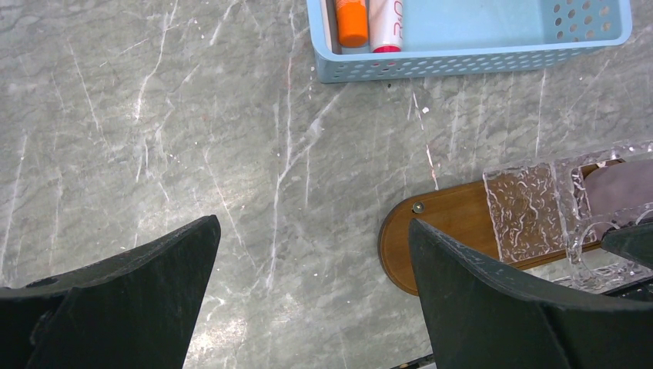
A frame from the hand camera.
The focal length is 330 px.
Forward gap along the approach axis between gripper tips and the blue basket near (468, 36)? [millimeters]
280

How far to the left or right of where the gripper is pointing is the orange toothpaste near (354, 22)? [millimeters]
right 32

distance from camera to the orange toothpaste near (354, 22)? [millimeters]
319

how much further forward from the fingertips to the white toothpaste near (384, 34)
[millimeters]
234

Is the gripper more to the left than the blue basket is?
Yes

